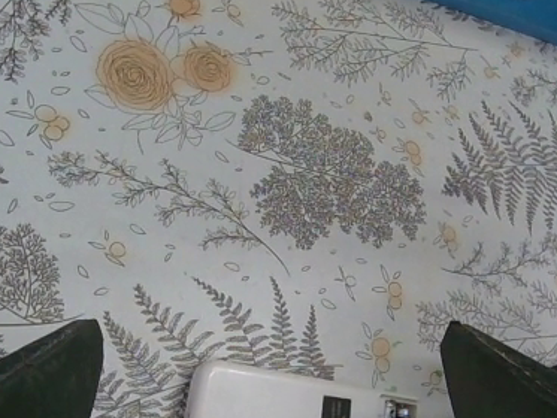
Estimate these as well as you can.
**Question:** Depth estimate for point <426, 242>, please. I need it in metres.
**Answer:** 0.365 metres

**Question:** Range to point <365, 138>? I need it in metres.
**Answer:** 0.366 metres

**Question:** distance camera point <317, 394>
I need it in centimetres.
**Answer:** 28.1 centimetres

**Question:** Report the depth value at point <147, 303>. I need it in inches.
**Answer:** 10.8 inches

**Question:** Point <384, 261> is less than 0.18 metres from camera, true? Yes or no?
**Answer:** no

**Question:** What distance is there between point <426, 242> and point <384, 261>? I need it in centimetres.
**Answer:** 3.6 centimetres

